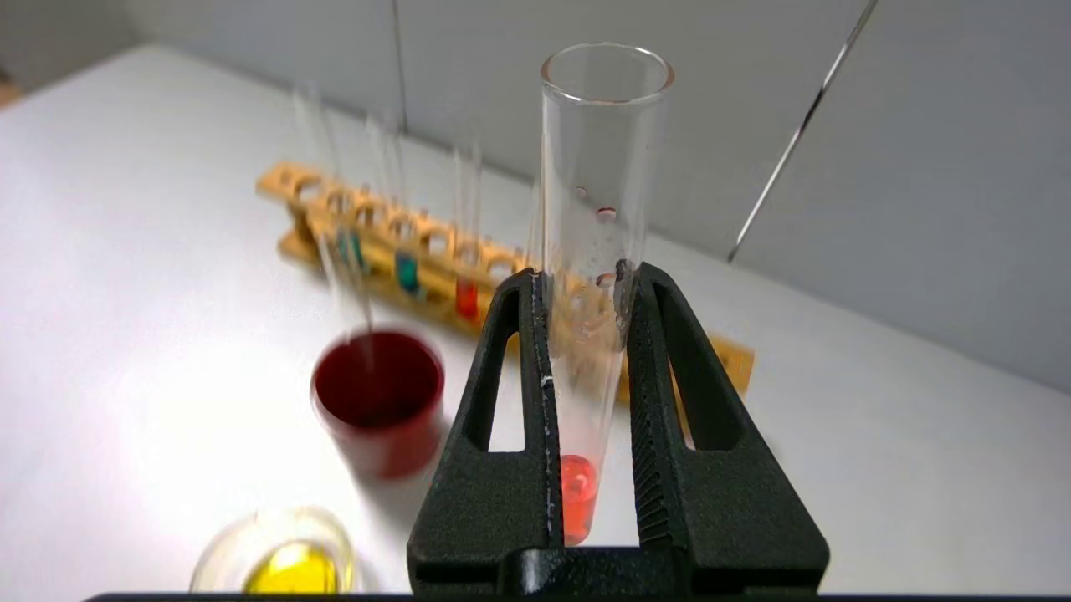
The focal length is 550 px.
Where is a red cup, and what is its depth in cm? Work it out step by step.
Position in the image: (377, 404)
Edges: (377, 331), (377, 477)
Apparent size = 477 - 331 = 146 px
Real size ~ 9.8 cm
Distance = focal length * real size / apparent size = 550 * 9.8 / 146 = 36.9 cm
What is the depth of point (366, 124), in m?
0.65
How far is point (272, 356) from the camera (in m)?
0.44
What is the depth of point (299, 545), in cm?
35.4
